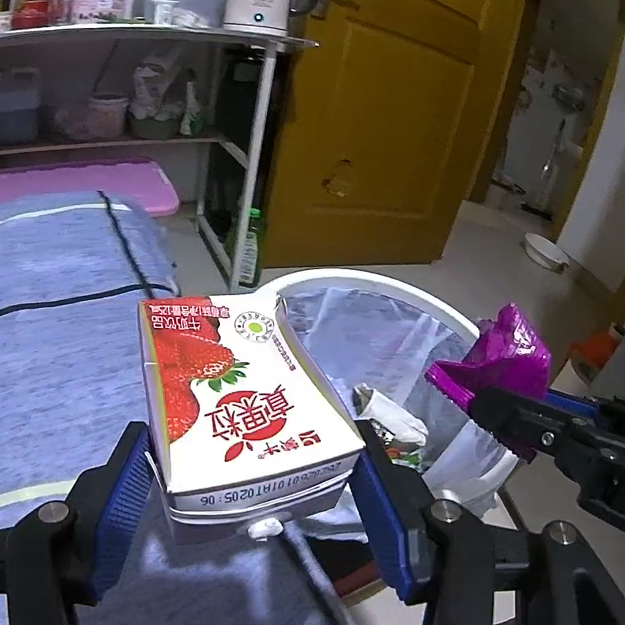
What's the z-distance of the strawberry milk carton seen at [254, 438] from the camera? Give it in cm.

Roughly 9.9 centimetres.

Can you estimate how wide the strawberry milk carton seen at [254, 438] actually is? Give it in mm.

Roughly 50 millimetres.

